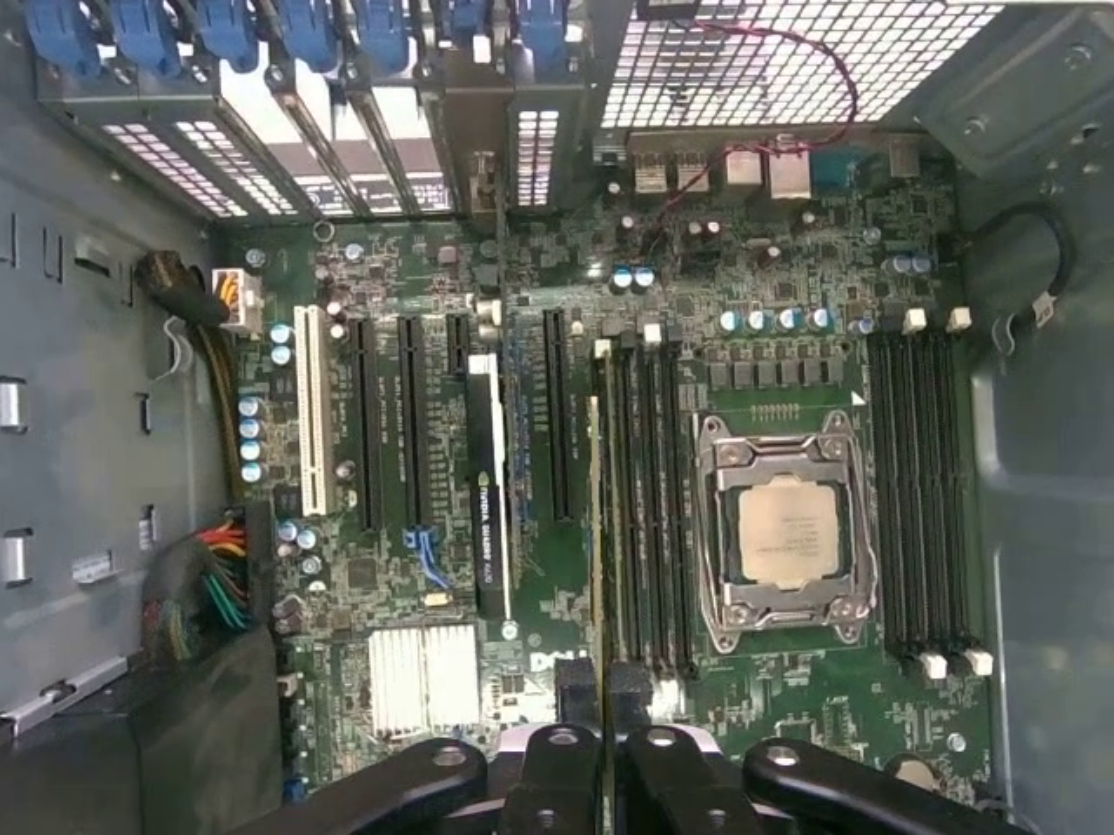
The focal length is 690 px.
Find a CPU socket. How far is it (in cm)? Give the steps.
Position in the image: (784, 522)
Edge pixels: (695, 534), (866, 522)
Apparent span = √((866 - 695)² + (534 - 522)²) = 171 px
Real span ≈ 7.7 cm
Depth = focal length × real span / apparent span = 690 × 7.7 / 171 = 31.1 cm
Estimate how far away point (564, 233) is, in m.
0.302
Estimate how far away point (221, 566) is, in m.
0.257
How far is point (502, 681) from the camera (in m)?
0.296
